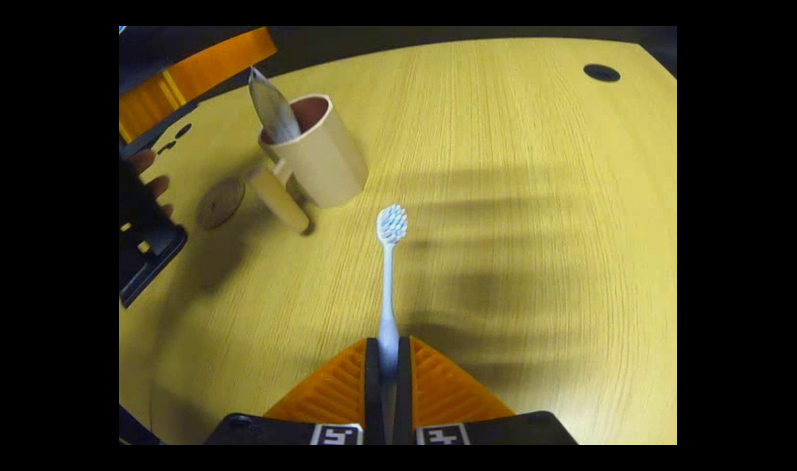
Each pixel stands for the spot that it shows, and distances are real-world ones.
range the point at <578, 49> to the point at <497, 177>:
0.34 meters
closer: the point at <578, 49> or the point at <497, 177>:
The point at <497, 177>
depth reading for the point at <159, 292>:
0.33 meters
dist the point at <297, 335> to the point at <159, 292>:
0.25 meters
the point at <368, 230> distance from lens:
0.29 meters
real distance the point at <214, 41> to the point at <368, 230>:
0.54 meters
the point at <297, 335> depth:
0.25 meters
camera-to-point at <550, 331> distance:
0.20 meters
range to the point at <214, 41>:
0.41 meters
